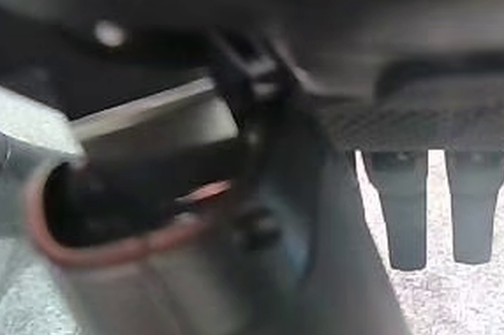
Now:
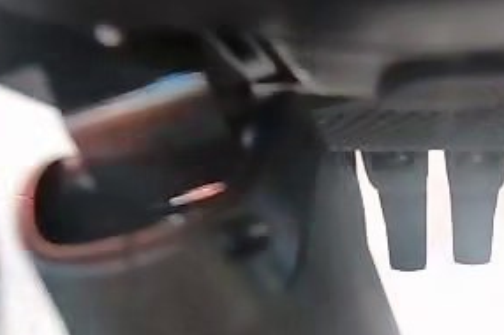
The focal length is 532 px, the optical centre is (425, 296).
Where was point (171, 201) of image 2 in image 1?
on the gripper
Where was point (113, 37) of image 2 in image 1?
on the gripper
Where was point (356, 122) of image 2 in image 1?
on the gripper
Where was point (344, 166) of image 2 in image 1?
on the gripper
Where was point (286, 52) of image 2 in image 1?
on the gripper
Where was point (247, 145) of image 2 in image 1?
on the gripper
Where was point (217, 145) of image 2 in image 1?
on the gripper
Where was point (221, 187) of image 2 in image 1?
on the gripper
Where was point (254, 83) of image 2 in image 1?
on the gripper
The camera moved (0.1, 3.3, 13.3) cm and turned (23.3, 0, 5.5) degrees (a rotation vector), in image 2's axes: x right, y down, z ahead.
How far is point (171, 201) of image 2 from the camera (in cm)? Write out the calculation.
Same point in image 1: it moves with the camera, so can't triangulate
Depth by eye ≈ 5.7 cm
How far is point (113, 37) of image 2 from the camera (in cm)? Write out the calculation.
Same point in image 1: it moves with the camera, so can't triangulate
Depth by eye ≈ 5.2 cm
